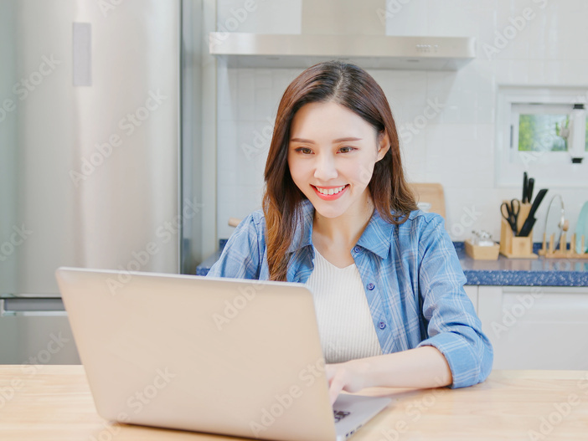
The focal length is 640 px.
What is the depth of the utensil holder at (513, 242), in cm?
266.8
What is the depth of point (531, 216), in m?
2.641
